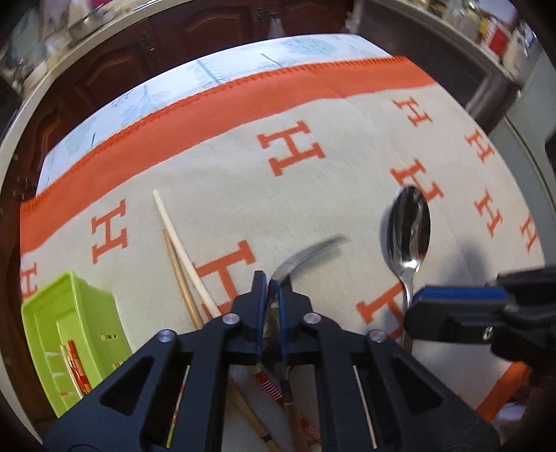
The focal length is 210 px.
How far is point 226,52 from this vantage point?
25.4cm

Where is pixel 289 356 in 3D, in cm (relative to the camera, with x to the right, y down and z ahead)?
(0.6, 5.0, 6.6)

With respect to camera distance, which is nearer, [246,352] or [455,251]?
[246,352]

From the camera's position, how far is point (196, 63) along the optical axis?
245 millimetres

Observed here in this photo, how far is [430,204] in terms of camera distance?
0.485 ft

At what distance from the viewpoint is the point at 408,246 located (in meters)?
0.12

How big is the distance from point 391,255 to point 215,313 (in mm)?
120

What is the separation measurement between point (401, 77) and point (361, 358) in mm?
342

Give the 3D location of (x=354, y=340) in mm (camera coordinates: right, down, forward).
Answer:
(32, 47, 68)

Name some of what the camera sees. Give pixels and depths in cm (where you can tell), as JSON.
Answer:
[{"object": "steel fork", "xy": [312, 249], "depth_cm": 13.6}, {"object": "green tray", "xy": [70, 309]}]

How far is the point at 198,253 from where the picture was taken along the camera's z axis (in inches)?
5.40

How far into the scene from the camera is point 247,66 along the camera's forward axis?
23.0 cm

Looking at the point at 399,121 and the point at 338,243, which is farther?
the point at 399,121

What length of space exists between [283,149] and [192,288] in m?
0.12

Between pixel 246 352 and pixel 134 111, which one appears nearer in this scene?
pixel 246 352

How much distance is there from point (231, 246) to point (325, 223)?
0.07m

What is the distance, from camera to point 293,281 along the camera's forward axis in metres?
0.13

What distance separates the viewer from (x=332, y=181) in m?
0.15
